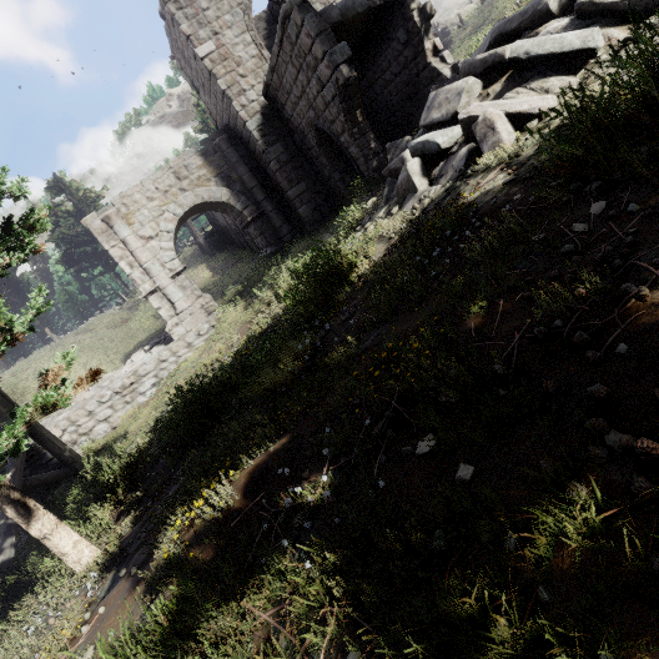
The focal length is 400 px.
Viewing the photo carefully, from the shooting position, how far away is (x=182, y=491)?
465cm

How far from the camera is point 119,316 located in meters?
32.2

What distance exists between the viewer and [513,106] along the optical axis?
523 centimetres

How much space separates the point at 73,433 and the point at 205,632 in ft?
51.8

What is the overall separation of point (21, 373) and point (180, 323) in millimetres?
12990

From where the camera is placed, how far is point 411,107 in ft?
43.4

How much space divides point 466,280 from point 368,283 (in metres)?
2.16

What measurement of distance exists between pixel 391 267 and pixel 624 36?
4.06 m

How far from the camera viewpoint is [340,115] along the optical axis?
10670 mm

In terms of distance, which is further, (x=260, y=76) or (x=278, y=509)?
(x=260, y=76)

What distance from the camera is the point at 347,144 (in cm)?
1143

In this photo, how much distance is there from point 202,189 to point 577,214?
16036 mm

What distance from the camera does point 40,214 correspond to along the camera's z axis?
6415mm

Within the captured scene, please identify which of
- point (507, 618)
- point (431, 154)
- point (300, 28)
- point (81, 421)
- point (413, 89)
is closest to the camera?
point (507, 618)

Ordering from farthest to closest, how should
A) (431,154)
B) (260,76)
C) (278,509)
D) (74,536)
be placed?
(260,76), (431,154), (74,536), (278,509)

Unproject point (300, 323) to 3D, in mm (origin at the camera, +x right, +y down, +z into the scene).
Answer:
(-534, -120, 6970)

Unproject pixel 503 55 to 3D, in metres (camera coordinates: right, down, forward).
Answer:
(2.73, -4.35, 6.25)

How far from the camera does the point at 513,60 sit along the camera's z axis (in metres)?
5.71

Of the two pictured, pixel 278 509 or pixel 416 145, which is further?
pixel 416 145

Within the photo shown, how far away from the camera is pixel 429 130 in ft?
26.0

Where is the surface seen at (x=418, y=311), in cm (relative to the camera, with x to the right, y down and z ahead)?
(79, -18, 364)

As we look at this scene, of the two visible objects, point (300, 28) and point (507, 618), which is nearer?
point (507, 618)

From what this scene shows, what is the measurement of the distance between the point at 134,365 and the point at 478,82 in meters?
17.1
